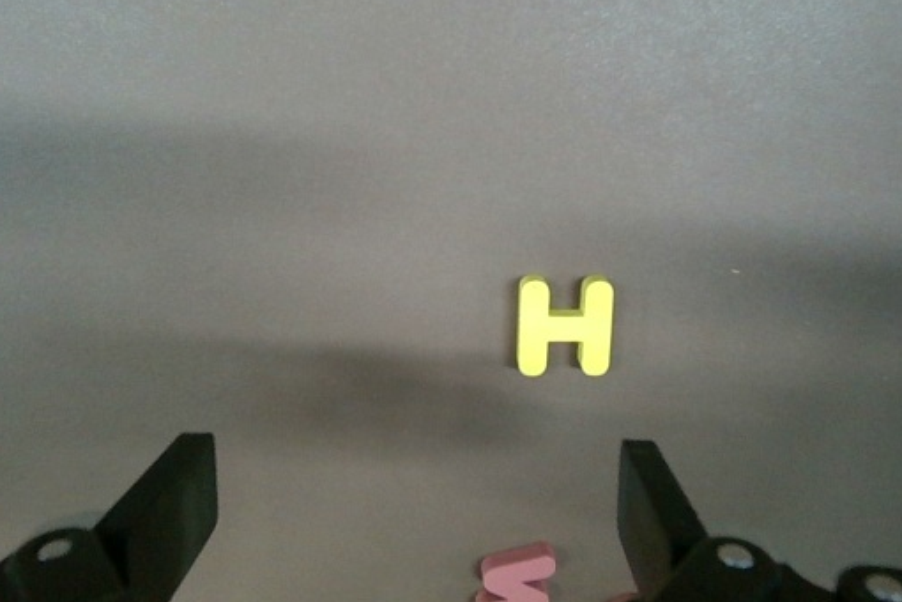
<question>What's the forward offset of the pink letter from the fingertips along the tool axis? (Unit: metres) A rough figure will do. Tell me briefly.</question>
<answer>0.06 m from the fingertips.</answer>
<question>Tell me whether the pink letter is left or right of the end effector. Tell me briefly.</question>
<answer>For the pink letter, it's right.</answer>
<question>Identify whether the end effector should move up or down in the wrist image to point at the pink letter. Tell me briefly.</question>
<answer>Shift down, then it points at the pink letter.</answer>
